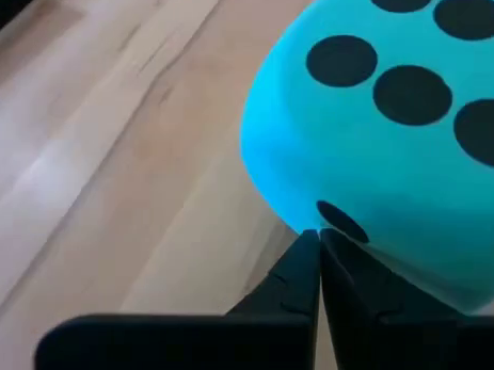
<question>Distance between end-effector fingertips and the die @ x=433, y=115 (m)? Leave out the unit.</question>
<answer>0.051</answer>
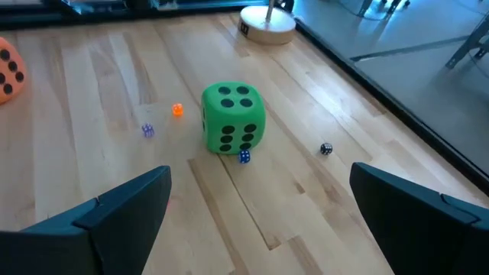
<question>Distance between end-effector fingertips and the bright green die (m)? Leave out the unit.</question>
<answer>0.217</answer>
